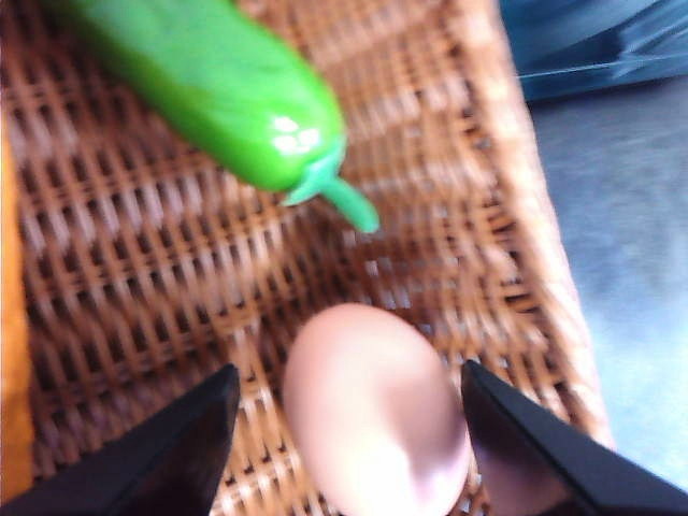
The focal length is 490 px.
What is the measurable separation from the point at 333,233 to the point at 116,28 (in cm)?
7.4

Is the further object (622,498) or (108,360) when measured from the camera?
(108,360)

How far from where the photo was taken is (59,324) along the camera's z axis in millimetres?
115

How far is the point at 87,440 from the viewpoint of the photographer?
11.7cm

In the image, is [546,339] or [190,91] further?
[546,339]

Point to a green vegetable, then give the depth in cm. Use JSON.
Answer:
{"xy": [216, 87], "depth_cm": 10.2}

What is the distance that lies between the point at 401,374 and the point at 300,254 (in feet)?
0.159

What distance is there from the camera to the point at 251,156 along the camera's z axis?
10.7cm

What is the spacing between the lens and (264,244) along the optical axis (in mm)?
141

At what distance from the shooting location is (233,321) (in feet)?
0.444

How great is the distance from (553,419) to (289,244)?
0.275 ft

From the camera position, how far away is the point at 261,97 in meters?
0.103

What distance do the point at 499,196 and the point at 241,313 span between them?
0.076 metres

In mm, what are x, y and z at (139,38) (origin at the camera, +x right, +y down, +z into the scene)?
(-45, -45, 101)

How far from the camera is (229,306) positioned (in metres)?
0.135

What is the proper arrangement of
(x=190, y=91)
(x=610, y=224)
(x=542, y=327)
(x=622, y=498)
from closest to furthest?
(x=622, y=498)
(x=190, y=91)
(x=542, y=327)
(x=610, y=224)

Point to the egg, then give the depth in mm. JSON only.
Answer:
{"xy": [376, 413], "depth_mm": 113}

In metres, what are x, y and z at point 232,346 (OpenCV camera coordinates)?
(-0.035, 0.025, 0.135)

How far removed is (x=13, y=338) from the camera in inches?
3.26
